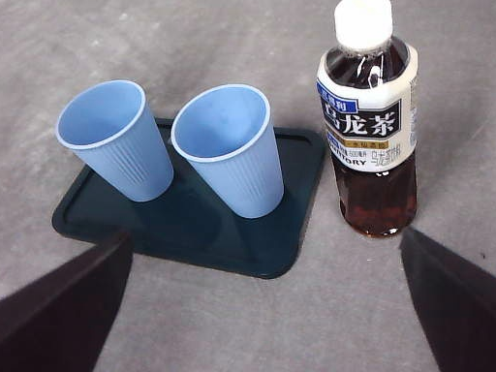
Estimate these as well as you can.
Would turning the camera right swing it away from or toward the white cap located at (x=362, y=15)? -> Toward.
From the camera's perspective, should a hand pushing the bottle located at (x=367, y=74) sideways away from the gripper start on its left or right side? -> Left.
